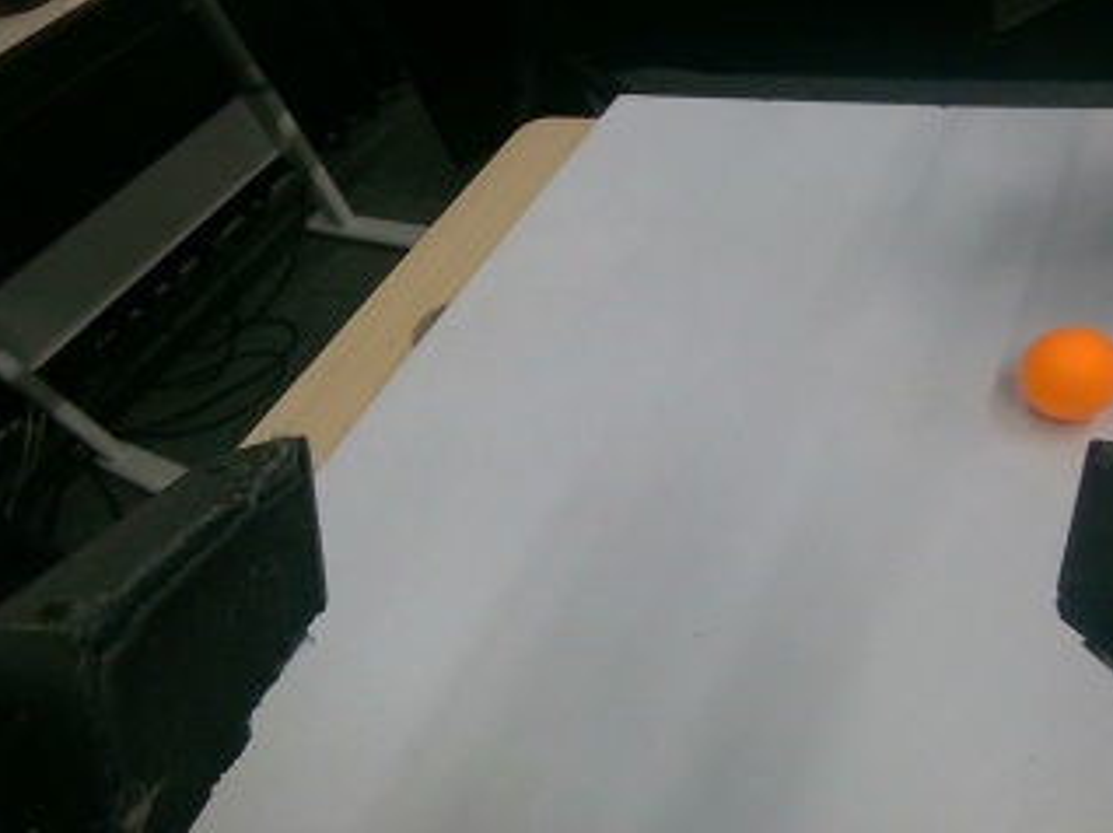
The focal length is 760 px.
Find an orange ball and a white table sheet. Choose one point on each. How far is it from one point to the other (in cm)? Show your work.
Orange ball: at (1072, 369), depth ≈ 31.5 cm
White table sheet: at (698, 484), depth ≈ 36.7 cm
Offset in the image plane ≈ 16.0 cm
Depth offset = 36.7 − 31.5 = 5.2 cm
Total distance = √(offset in the image plane² + depth offset²) = √(16.0² + 5.2²) = 16.8 cm
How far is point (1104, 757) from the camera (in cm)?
25.6
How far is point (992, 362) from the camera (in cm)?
36.8
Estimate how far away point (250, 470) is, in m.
0.07
